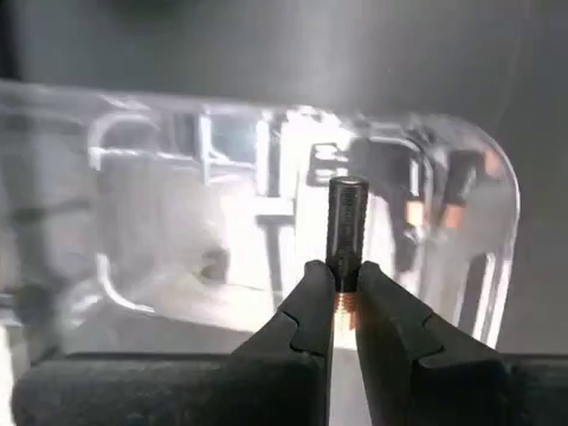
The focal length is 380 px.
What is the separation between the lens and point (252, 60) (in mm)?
241

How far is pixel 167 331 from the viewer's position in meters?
0.301

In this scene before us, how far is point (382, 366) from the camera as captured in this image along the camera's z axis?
0.071 meters

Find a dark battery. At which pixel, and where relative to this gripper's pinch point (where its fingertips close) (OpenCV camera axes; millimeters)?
(344, 219), offset (-1, -18, -6)

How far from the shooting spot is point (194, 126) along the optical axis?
10.21 inches

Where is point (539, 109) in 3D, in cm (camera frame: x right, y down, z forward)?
(14.7, -6.0, 21.1)

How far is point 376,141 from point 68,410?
222 mm

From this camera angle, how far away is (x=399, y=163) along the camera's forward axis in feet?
0.772

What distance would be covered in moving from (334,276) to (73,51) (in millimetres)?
260

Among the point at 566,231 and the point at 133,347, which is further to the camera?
the point at 133,347

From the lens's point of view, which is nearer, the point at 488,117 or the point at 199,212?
the point at 488,117

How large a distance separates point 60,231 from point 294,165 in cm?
18.7

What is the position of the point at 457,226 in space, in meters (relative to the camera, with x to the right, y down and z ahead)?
(0.111, 0.009, 0.237)

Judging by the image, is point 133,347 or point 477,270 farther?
point 133,347

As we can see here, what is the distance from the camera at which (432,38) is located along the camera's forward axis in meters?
0.215

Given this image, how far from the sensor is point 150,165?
271 mm

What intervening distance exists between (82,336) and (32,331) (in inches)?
1.52

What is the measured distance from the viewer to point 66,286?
31.0 cm
